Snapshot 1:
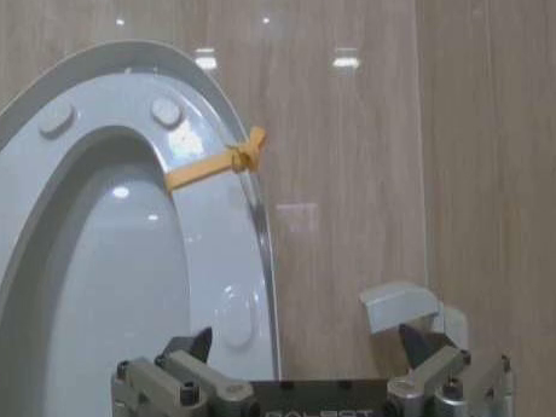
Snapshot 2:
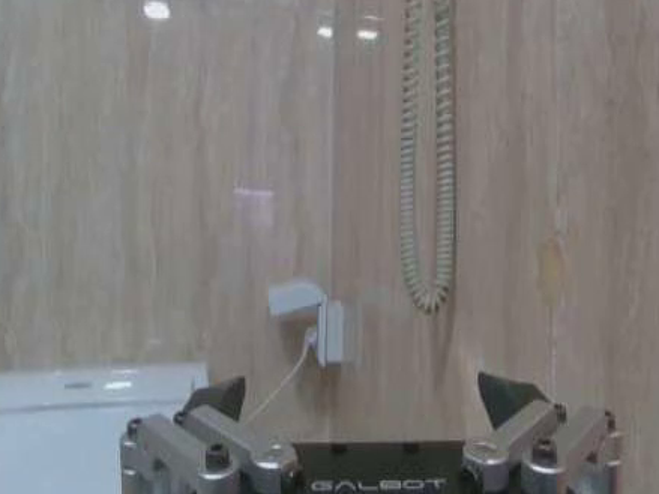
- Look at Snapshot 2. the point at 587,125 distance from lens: 256mm
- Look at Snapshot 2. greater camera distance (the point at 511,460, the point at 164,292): the point at 164,292
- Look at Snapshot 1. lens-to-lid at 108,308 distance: 457mm
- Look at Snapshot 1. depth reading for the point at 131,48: 516mm
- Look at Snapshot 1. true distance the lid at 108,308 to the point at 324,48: 462mm
